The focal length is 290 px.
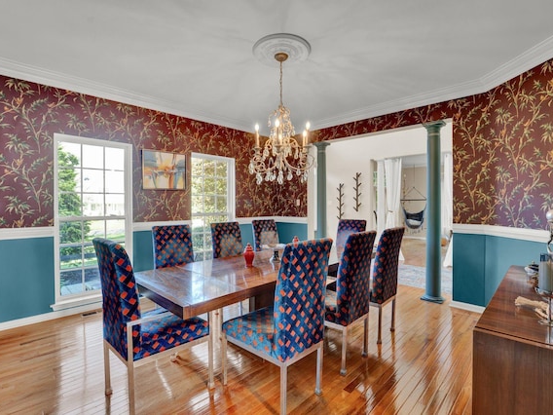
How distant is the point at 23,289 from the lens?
294 cm

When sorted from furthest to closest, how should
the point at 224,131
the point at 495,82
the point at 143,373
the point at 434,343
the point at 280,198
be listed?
1. the point at 280,198
2. the point at 224,131
3. the point at 495,82
4. the point at 434,343
5. the point at 143,373

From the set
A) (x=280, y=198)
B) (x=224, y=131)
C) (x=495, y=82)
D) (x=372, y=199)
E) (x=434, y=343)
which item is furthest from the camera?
(x=372, y=199)

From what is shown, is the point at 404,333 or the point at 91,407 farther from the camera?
the point at 404,333

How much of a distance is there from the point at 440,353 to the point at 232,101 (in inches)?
142

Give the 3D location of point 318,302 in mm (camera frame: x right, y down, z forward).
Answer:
(273, 618, 1911)

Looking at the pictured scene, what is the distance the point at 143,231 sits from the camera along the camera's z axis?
382 centimetres

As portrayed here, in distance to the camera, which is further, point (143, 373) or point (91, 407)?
point (143, 373)

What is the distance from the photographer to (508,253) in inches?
126

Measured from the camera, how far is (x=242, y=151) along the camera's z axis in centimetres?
510

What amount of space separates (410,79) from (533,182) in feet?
5.27

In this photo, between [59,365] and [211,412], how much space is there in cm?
139

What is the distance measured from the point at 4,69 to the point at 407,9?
3.65 meters

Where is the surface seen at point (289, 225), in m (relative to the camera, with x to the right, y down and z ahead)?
(0.24, 0.34, 5.54)

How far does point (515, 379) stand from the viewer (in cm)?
118

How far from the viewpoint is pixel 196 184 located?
4.52m

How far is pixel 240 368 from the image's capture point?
2252mm

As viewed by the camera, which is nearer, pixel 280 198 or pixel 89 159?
pixel 89 159

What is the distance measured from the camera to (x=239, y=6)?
2.02 metres

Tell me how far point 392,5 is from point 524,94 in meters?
1.96

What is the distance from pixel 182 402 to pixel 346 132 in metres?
4.05

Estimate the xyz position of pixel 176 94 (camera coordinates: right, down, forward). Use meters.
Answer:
(-1.27, -1.43, 3.66)

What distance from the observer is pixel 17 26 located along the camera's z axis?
2.20m
